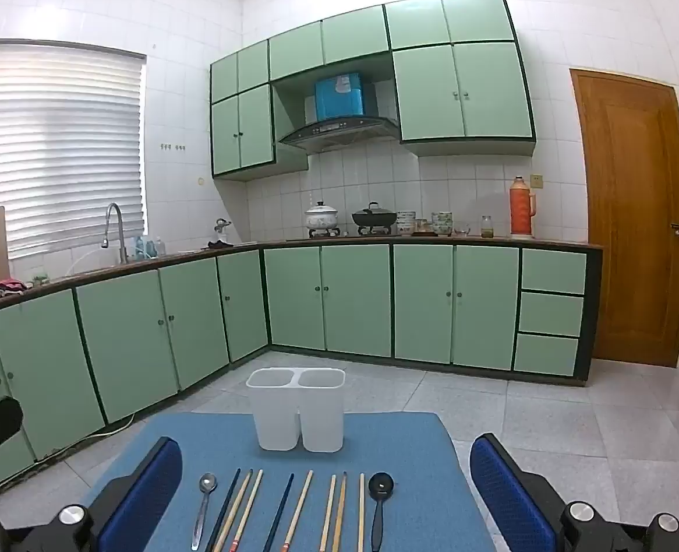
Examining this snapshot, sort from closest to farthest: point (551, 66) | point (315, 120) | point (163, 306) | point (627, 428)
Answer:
point (627, 428)
point (163, 306)
point (551, 66)
point (315, 120)

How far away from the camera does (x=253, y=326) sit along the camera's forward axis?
2.419 m

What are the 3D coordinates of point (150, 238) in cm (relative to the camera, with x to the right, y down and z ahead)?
(-129.5, -30.4, 223.2)

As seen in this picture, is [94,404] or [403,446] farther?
[94,404]

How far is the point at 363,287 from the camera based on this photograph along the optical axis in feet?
7.177

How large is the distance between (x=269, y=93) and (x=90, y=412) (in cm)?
236.1

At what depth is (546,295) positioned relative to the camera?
169.4cm

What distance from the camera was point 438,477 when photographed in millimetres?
448

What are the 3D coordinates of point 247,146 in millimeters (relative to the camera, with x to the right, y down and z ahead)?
(-681, -1007, 2541)

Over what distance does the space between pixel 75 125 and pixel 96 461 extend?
1.941 meters

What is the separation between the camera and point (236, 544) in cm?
32.3

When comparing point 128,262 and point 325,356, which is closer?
point 128,262

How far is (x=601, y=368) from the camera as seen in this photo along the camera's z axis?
1.847 m

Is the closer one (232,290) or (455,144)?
(455,144)

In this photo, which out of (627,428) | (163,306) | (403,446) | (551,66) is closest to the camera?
(403,446)

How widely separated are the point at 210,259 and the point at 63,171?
1129 millimetres

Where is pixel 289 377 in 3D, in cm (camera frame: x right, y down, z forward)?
(-8.3, 16.6, 56.9)

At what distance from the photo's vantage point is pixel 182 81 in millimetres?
2385

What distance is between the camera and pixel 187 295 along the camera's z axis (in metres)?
1.877

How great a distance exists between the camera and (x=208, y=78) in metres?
2.638

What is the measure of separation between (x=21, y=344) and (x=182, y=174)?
178.2 cm

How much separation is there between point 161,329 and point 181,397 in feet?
1.448

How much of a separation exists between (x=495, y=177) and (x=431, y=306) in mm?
1046
